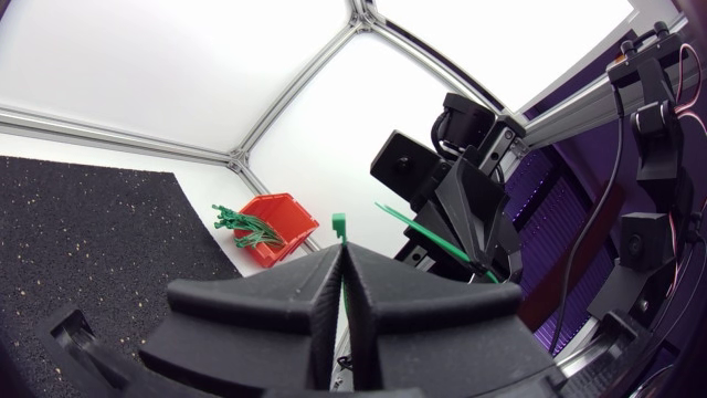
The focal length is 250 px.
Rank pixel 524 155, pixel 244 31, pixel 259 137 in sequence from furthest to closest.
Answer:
pixel 259 137 > pixel 524 155 > pixel 244 31

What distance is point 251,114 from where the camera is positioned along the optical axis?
0.847 meters

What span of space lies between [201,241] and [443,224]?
0.488m

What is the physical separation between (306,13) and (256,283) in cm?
82.6

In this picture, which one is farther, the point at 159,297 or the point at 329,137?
the point at 329,137

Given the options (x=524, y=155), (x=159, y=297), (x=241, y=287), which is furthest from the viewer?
(x=524, y=155)

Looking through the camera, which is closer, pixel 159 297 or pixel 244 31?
pixel 159 297

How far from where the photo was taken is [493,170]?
0.539ft

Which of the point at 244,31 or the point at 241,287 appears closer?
the point at 241,287

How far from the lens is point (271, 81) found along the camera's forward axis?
797mm

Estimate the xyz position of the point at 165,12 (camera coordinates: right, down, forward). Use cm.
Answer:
(-37.4, -35.2, 33.6)

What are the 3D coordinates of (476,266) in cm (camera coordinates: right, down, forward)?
(5.9, 3.9, 9.6)

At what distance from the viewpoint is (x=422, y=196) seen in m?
0.190

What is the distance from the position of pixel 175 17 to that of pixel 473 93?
0.880 m

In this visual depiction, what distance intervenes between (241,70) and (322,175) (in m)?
0.438

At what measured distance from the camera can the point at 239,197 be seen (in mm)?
773

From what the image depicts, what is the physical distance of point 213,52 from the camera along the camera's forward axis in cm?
53.1

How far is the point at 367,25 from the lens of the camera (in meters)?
0.818

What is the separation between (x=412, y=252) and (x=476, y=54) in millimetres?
659

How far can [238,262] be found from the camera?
516mm

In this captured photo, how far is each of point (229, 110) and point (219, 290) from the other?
0.822 metres

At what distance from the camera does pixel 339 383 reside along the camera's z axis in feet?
1.155

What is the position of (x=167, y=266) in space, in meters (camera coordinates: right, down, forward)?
(-0.300, 0.148, 0.333)
